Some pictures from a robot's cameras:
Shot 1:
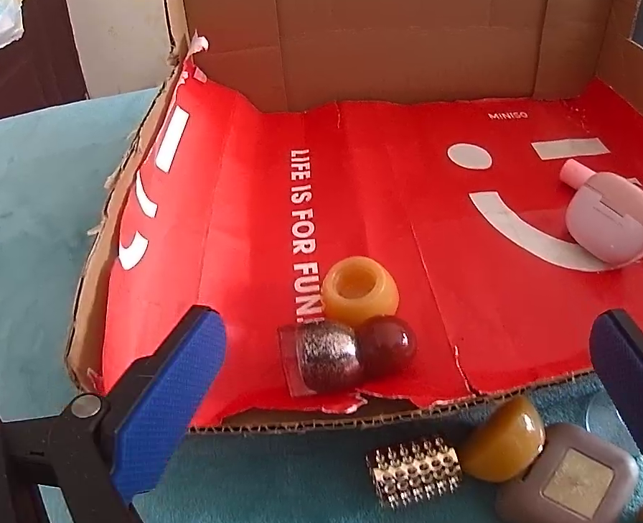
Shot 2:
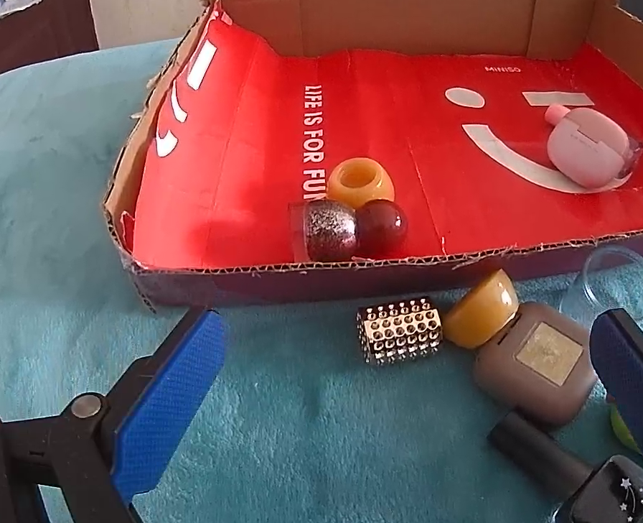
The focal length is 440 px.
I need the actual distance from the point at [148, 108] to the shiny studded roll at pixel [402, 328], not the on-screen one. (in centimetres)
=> 15.8 cm.
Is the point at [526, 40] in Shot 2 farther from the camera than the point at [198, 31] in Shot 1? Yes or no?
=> Yes.
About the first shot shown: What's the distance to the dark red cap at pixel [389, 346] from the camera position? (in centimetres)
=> 17.6 cm.
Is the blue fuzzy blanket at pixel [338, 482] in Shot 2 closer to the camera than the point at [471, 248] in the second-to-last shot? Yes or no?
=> Yes.
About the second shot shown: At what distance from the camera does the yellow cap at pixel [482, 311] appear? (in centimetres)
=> 16.3 cm.
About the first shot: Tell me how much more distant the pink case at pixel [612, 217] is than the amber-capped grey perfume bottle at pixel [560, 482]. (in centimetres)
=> 6.6 cm.
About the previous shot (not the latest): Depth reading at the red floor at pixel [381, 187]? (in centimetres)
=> 27.0 cm.
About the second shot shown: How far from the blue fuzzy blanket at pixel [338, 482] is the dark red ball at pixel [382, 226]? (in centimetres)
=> 11.4 cm.
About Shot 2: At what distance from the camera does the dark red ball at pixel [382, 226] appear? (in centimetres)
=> 20.2 cm.
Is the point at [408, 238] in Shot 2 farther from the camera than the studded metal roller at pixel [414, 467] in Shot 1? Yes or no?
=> Yes.
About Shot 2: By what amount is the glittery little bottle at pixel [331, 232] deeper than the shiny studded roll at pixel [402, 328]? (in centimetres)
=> 2.9 cm.
